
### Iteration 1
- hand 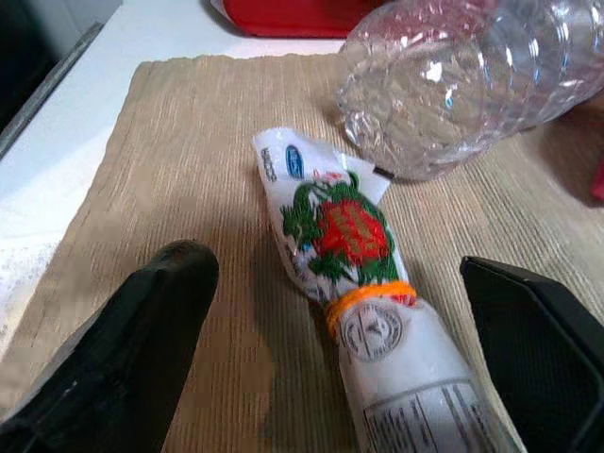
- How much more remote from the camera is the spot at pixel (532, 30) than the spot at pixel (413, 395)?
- Approximately 5.7 cm.
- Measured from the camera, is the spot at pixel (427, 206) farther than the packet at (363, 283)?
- Yes.
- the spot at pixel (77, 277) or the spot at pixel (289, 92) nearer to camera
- The spot at pixel (77, 277).
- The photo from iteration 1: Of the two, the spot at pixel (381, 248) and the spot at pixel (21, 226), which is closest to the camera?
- The spot at pixel (381, 248).

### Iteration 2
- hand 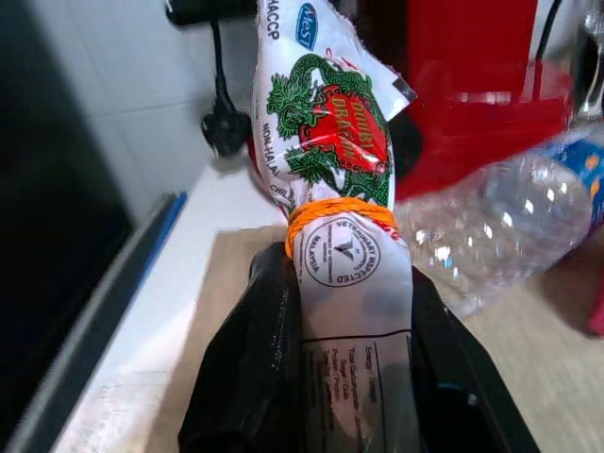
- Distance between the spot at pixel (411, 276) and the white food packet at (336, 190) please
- Approximately 2.4 cm.

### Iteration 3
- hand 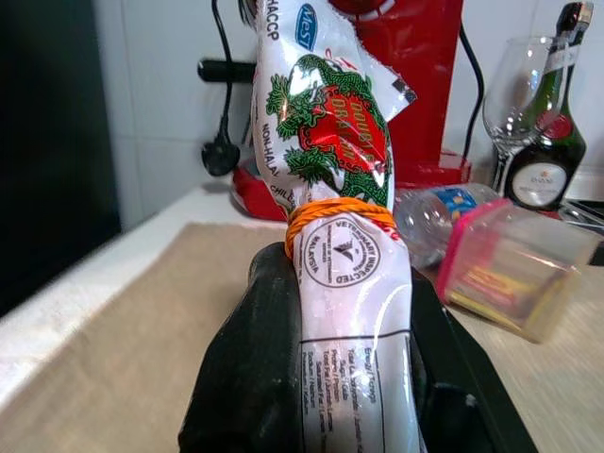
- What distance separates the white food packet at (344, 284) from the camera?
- Approximately 6.5 cm.
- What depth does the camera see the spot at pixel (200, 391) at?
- Approximately 5.7 cm.
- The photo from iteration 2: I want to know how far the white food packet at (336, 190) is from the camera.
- Approximately 8.4 cm.
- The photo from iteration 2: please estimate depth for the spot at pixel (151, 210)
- Approximately 51.9 cm.
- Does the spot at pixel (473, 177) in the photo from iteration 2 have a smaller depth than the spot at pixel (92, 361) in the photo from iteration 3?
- No.
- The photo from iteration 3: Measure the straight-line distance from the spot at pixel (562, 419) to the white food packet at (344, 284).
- Approximately 17.1 cm.
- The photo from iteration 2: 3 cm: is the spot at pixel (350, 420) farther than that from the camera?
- Yes.
